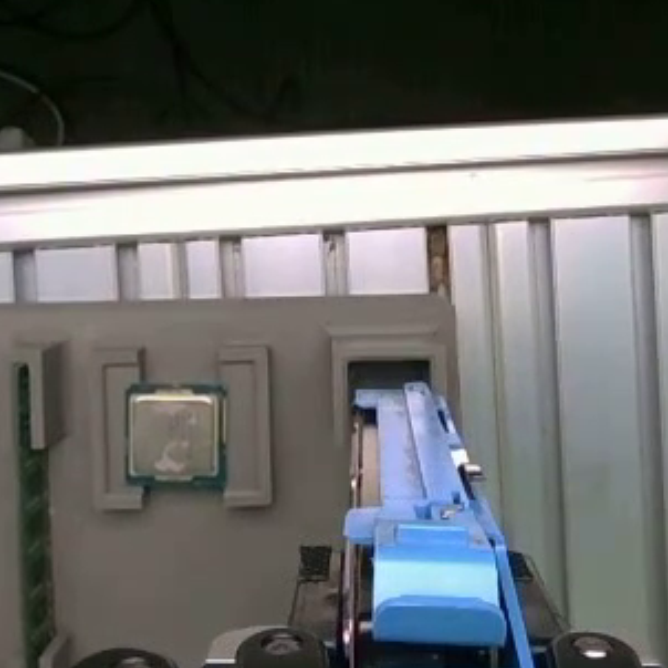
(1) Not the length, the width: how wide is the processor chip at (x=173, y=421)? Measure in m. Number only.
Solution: 0.034
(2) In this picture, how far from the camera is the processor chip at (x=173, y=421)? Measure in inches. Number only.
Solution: 12.4
